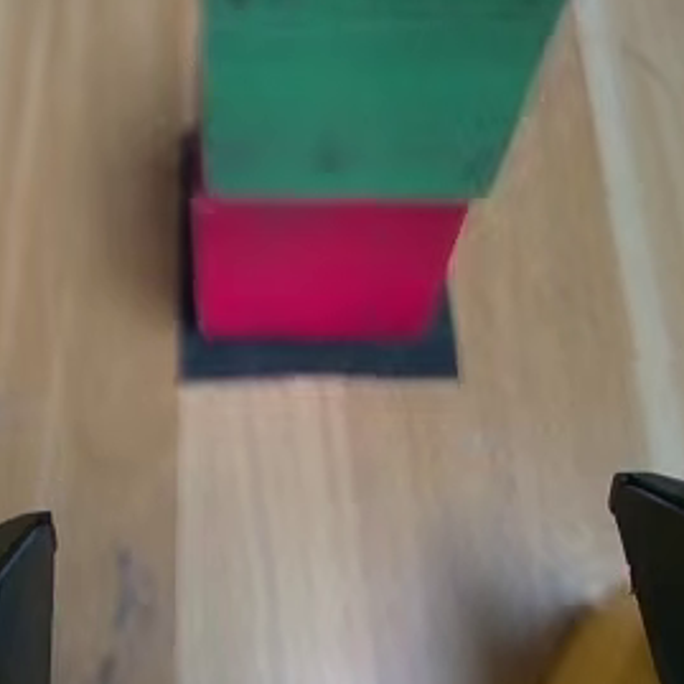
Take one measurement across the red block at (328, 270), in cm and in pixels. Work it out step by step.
True span ≈ 4.0 cm
Opposite edges: (193, 256), (443, 283)
Span in pixels = √((443 − 193)² + (283 − 256)²) = 251 px
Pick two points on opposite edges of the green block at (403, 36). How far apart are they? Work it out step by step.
True span ≈ 3.9 cm
Opposite edges: (204, 36), (547, 36)
Span in pixels = 547 − 204 = 343 px
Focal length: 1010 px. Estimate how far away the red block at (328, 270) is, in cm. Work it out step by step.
Distance from the camera = focal length × true span ÷ span in pixels = 1010 × 4.0 ÷ 251 = 16.1 cm
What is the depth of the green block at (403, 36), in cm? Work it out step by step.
Distance from the camera = focal length × true span ÷ span in pixels = 1010 × 3.9 ÷ 343 = 11.5 cm
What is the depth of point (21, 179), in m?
0.19
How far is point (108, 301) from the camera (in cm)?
18.1
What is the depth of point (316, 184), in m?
0.14
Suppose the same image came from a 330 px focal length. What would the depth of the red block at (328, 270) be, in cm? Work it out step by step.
Distance from the camera = focal length × true span ÷ span in pixels = 330 × 4.0 ÷ 251 = 5.3 cm
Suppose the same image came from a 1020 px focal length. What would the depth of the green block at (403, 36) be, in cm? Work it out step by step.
Distance from the camera = focal length × true span ÷ span in pixels = 1020 × 3.9 ÷ 343 = 11.6 cm
